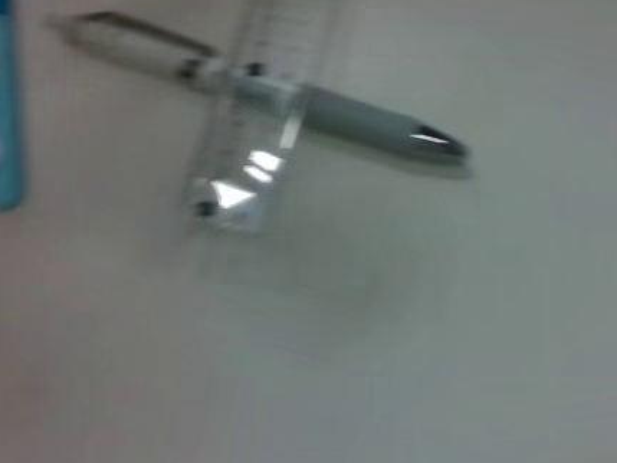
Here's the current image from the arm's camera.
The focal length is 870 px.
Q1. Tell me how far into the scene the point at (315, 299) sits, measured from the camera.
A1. 26.9 cm

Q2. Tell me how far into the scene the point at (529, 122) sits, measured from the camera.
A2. 27.2 cm

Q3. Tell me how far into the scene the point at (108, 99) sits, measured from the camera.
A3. 30.5 cm

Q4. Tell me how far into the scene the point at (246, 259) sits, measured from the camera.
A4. 27.8 cm

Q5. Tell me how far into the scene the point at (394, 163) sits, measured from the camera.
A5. 27.7 cm

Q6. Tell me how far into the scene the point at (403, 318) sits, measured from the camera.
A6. 26.2 cm

